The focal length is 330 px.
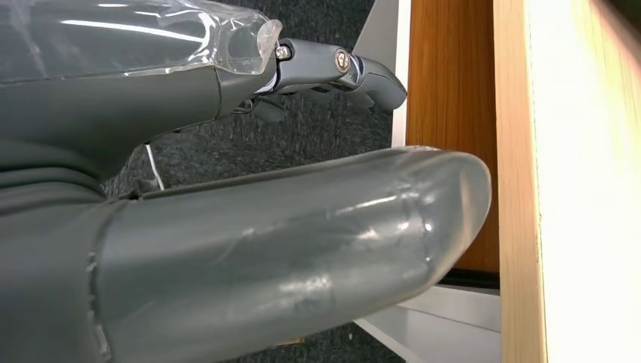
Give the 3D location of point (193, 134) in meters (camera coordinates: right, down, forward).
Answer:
(-0.328, -0.126, 0.829)

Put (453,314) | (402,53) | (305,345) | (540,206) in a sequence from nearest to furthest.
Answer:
(540,206)
(453,314)
(402,53)
(305,345)

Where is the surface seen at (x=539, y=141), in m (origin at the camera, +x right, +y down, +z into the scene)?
(0.083, -0.016, 0.124)

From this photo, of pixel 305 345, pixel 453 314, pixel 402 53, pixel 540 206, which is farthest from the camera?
pixel 305 345

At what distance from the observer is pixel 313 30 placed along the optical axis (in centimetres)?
105.3

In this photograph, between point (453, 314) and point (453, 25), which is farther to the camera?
point (453, 25)

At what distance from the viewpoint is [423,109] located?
261 mm

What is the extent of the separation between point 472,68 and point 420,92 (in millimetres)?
77

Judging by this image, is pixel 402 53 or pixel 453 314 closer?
pixel 453 314

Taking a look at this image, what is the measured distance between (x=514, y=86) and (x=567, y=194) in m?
0.048

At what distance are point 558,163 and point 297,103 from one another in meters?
0.898

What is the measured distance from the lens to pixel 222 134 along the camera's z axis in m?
0.860

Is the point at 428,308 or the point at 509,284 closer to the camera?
the point at 509,284

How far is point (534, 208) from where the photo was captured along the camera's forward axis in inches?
4.58

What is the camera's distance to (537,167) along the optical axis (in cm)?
12.0

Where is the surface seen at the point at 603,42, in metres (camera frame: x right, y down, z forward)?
(0.145, -0.073, 0.166)

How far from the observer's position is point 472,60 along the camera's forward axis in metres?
0.301

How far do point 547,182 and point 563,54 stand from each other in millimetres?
67

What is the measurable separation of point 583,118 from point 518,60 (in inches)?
1.64

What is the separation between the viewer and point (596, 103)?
15.1cm

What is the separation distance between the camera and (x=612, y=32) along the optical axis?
0.567ft

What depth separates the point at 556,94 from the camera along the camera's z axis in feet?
0.448

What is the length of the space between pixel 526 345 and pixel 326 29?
44.23 inches
